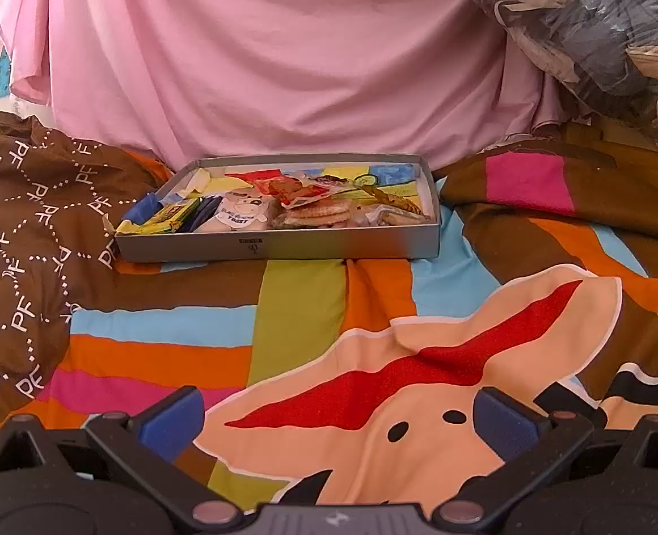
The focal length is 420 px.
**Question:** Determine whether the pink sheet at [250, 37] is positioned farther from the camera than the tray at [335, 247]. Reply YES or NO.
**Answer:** YES

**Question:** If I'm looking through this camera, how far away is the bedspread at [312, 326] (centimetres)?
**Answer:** 35.1 centimetres

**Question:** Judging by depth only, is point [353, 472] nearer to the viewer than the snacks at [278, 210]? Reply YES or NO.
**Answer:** YES

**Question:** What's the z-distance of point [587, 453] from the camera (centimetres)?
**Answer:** 6.9 centimetres

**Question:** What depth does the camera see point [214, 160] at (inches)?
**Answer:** 24.5 inches

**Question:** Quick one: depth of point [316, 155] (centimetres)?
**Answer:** 60.9 centimetres

